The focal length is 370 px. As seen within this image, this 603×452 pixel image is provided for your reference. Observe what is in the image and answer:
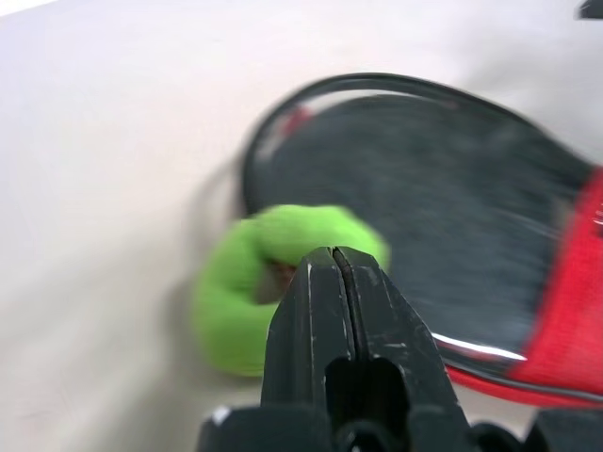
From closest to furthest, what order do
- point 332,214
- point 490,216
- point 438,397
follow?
point 438,397 < point 332,214 < point 490,216

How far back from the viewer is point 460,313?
0.146m

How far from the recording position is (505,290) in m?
0.154

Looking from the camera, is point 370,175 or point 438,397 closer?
point 438,397

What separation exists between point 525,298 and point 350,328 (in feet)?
0.406

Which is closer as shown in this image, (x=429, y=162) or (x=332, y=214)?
(x=332, y=214)

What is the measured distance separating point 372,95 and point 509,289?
5.40 inches

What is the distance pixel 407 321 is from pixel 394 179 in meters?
0.129

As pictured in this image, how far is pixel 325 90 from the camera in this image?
0.228 meters

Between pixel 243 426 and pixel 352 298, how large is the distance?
0.100 ft

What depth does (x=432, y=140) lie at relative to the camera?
0.206m

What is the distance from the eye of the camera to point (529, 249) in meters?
0.167

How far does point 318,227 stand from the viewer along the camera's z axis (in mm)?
120

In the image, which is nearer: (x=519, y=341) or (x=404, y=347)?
(x=404, y=347)

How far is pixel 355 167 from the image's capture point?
0.187 metres

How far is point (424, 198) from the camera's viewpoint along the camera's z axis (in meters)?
0.179

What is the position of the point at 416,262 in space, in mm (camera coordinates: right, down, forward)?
(49, 15, 156)

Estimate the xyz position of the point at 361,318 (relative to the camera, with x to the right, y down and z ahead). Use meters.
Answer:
(0.011, 0.016, 0.065)

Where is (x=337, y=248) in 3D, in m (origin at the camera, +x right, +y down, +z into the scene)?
(0.009, 0.005, 0.087)

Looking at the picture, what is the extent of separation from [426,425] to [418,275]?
0.106m

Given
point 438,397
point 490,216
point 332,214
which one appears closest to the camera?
point 438,397

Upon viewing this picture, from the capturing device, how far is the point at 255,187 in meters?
0.175

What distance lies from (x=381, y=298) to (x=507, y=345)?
0.101 meters
